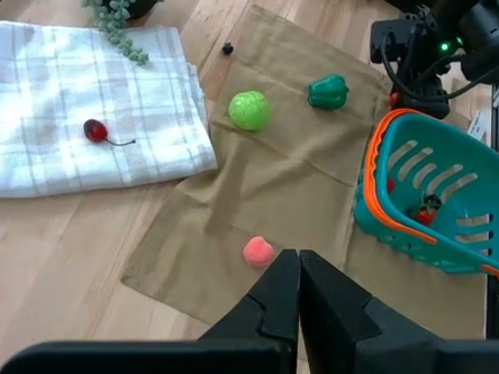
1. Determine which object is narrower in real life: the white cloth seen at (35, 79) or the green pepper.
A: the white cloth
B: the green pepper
B: the green pepper
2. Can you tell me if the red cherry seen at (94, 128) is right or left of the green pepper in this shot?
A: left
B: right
A: left
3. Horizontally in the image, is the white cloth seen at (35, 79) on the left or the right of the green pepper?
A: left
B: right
A: left
